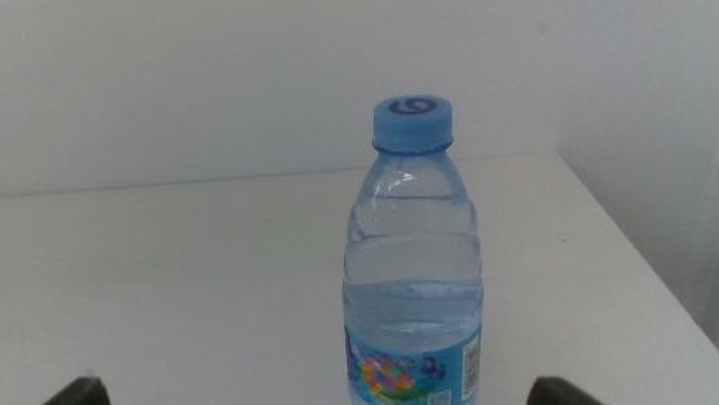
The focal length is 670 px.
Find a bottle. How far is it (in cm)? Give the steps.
Position in the image: (411, 250)
Endpoints: (344, 268), (480, 268)
Size in pixels = 480 - 344 = 136 px
Physical size ~ 5.8 cm
Distance = focal length * physical size / size in pixels = 670 * 5.8 / 136 = 28.6 cm
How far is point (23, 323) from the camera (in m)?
0.458
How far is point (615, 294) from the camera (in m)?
0.423
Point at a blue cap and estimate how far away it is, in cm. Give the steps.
Position in the image: (411, 116)
Endpoints: (374, 124), (451, 124)
Size in pixels = 451 - 374 = 77 px
Physical size ~ 2.9 cm
Distance = focal length * physical size / size in pixels = 670 * 2.9 / 77 = 25.2 cm
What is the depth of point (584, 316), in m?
0.407
